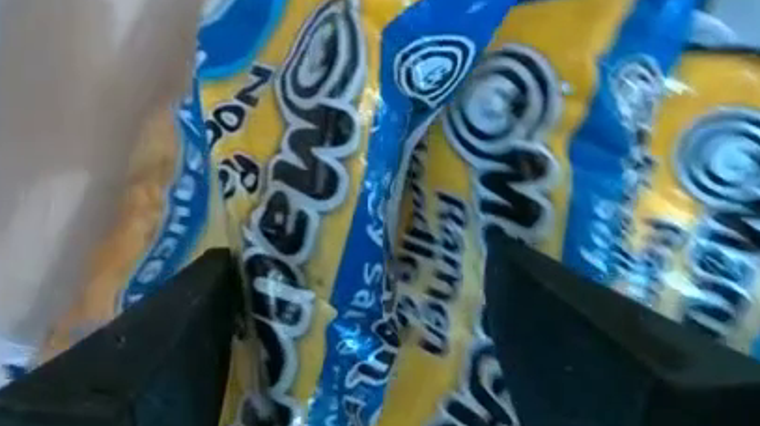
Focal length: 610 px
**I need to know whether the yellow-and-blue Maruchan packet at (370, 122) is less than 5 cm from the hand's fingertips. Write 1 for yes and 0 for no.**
1

